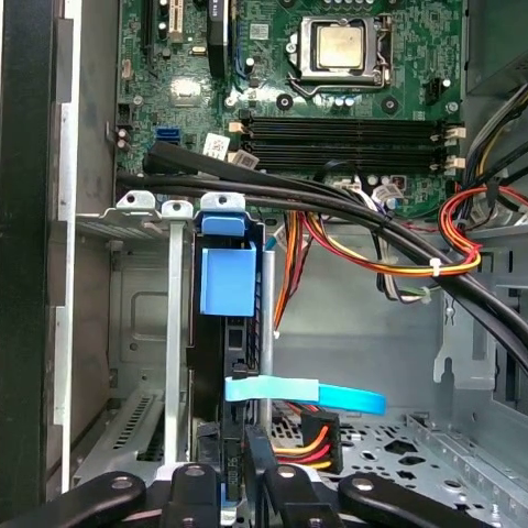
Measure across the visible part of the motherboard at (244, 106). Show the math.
Physical span ≈ 24.4 cm
Opposite edges: (118, 105), (461, 109)
Apparent span = √((461 − 118)² + (109 − 105)²) = 343 px
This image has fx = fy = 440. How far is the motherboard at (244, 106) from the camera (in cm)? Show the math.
Depth = focal length × physical span ÷ apparent span = 440 × 24.4 ÷ 343 = 31.3 cm
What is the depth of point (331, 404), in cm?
16.2
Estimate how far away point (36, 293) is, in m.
0.16
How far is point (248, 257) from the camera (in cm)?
17.0
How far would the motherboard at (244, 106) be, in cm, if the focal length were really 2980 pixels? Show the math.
Depth = focal length × physical span ÷ apparent span = 2980 × 24.4 ÷ 343 = 212.0 cm
